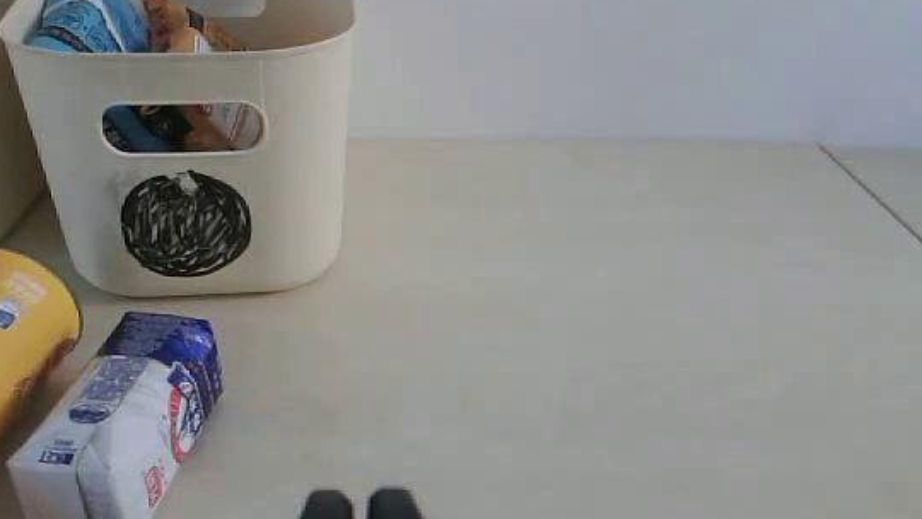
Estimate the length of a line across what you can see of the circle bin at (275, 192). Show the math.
Actual size ≈ 15.6 cm
Edges: (31, 122), (345, 122)
Apparent size = 345 − 31 = 314 px
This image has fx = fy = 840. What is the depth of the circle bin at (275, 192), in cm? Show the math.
Depth = focal length × actual size ÷ apparent size = 840 × 15.6 ÷ 314 = 41.7 cm
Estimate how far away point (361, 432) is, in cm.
39.2
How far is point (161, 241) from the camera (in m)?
0.452
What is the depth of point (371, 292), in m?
0.490
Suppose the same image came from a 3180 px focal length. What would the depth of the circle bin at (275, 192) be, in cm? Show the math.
Depth = focal length × actual size ÷ apparent size = 3180 × 15.6 ÷ 314 = 158.0 cm
